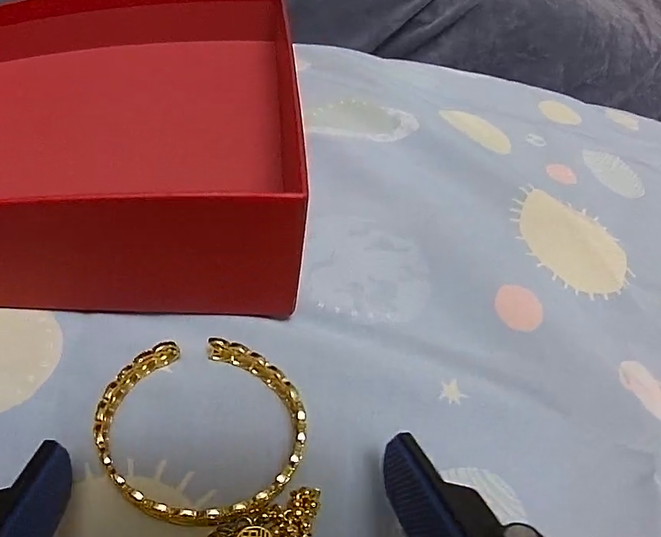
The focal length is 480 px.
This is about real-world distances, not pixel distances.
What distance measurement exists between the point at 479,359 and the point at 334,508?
0.071m

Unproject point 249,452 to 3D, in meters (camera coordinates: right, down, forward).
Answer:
(-0.021, 0.050, 0.124)

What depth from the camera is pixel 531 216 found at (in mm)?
218

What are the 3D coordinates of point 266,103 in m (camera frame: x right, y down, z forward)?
(-0.031, -0.089, 0.246)

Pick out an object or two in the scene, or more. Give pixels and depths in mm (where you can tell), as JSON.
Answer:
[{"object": "empty red box", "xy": [67, 241], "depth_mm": 120}, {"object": "gold bangle", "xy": [199, 428]}]

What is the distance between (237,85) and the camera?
25.9cm

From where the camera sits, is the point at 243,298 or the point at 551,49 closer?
the point at 243,298

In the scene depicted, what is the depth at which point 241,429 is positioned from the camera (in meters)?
0.128

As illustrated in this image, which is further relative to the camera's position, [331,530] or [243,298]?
[243,298]

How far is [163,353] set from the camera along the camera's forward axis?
137mm

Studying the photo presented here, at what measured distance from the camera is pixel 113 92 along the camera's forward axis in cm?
24.6

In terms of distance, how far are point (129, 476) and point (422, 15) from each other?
772 millimetres

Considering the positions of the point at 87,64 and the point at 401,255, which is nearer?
the point at 401,255

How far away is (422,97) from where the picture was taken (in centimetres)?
28.2

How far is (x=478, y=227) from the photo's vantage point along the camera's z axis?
0.663ft

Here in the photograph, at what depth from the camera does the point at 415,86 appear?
0.295 meters

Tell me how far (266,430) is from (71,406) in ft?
0.193

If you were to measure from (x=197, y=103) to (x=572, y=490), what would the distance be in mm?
244
